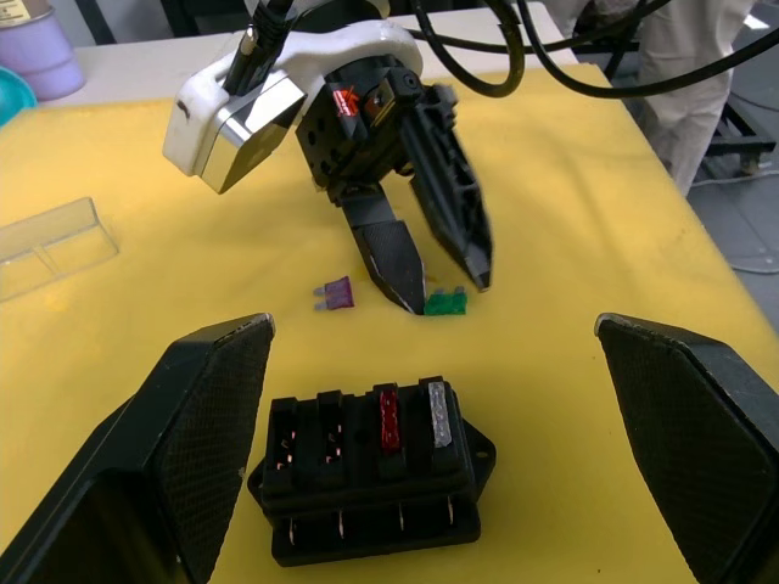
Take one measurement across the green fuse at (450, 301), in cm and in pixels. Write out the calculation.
Physical size ≈ 1.8 cm
Opposite edges: (426, 301), (466, 301)
Size in the image = 466 - 426 = 40 px
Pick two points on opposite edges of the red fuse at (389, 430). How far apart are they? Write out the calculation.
Physical size ≈ 2.0 cm
Opposite edges: (388, 390), (391, 453)
Size in the image = sqrt((391 - 388)^2 + (453 - 390)^2) = 63 px
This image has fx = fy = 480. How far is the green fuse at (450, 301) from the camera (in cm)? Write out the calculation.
Distance from the camera = focal length * physical size / size in the image = 480 * 1.8 / 40 = 21.6 cm
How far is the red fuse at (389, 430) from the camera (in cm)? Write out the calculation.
Distance from the camera = focal length * physical size / size in the image = 480 * 2.0 / 63 = 15.2 cm
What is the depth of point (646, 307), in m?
0.206
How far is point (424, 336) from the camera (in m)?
0.207
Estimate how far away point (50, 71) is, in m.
0.530
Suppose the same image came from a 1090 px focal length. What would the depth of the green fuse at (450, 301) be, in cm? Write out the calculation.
Distance from the camera = focal length * physical size / size in the image = 1090 * 1.8 / 40 = 49.0 cm
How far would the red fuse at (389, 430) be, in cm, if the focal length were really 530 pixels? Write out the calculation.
Distance from the camera = focal length * physical size / size in the image = 530 * 2.0 / 63 = 16.8 cm
